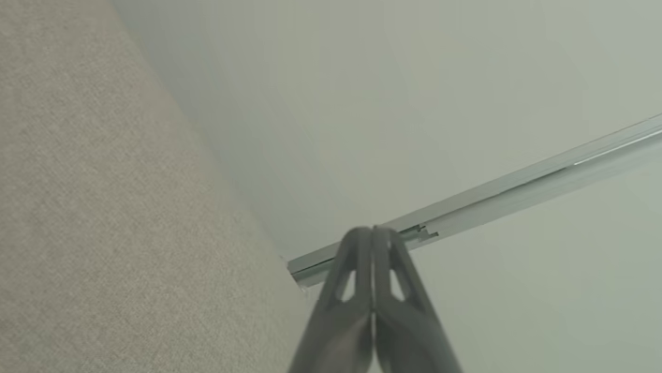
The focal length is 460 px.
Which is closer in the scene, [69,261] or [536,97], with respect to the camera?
[69,261]

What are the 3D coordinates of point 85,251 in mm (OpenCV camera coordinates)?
(-111, 30, 219)

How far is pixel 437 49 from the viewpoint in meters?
0.64

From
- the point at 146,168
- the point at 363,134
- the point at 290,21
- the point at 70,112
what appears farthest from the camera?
the point at 363,134

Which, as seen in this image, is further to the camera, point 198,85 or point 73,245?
point 198,85

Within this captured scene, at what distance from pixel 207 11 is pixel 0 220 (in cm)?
50.8

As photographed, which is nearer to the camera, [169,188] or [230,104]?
[169,188]

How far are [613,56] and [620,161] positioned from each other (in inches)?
6.80

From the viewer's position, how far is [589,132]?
2.240ft

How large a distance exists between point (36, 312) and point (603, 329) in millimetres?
950

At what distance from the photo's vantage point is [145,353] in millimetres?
225

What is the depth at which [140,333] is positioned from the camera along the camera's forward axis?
0.23 m

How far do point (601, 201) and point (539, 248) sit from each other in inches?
5.09

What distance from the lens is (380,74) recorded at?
2.167 feet

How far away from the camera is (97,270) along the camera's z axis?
0.727 ft

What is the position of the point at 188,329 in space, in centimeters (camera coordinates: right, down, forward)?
(-7.8, 7.9, 26.0)

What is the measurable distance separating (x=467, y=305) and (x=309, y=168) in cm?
40.0

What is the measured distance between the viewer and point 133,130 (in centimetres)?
29.8

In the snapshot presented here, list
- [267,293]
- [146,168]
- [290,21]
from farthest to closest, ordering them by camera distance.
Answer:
1. [290,21]
2. [267,293]
3. [146,168]

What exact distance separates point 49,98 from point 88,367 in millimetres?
133

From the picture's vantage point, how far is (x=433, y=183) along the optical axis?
734mm

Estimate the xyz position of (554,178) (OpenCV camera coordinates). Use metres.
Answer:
(0.365, -0.013, 0.721)

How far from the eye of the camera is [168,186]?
30.6cm
